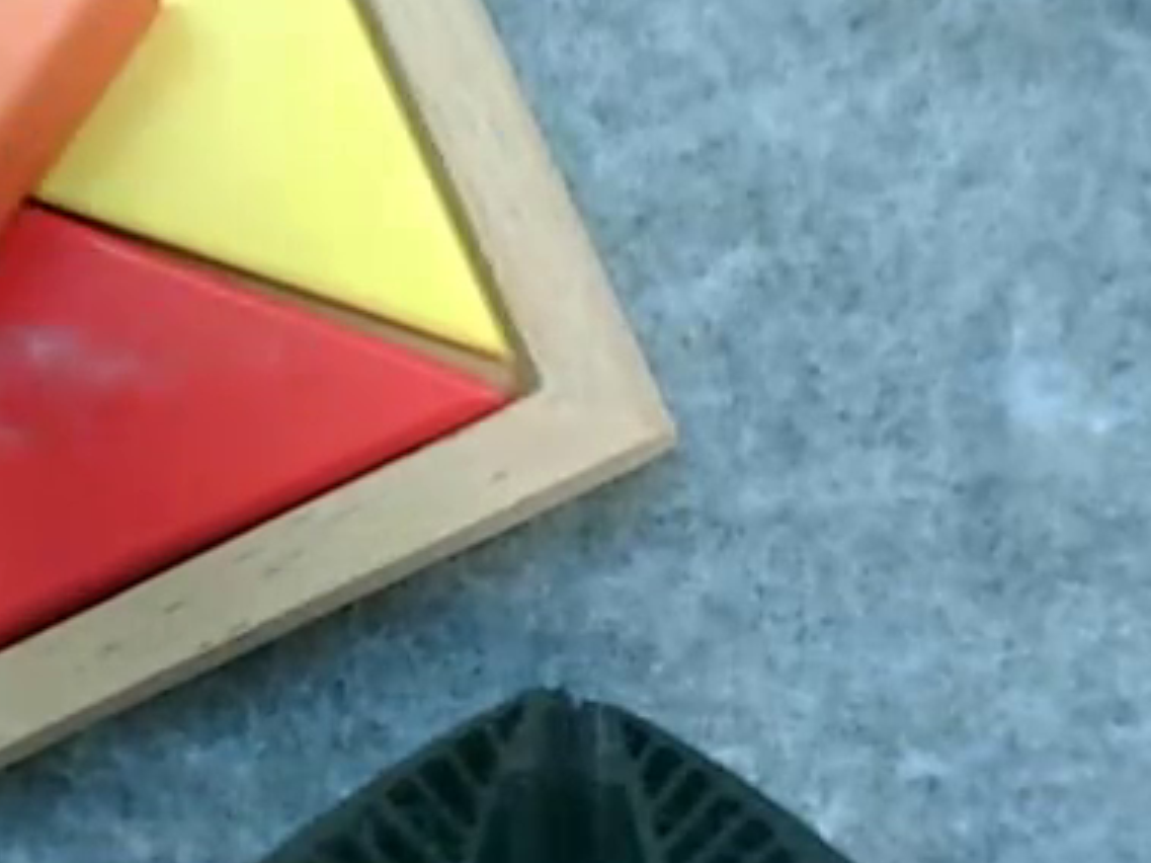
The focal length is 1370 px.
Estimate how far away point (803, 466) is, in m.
0.14
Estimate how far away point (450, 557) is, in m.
0.14
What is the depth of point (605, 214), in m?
0.14
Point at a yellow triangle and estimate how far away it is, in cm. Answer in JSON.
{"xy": [250, 144], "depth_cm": 14.1}
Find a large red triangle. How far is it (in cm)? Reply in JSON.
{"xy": [116, 408], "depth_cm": 13.9}
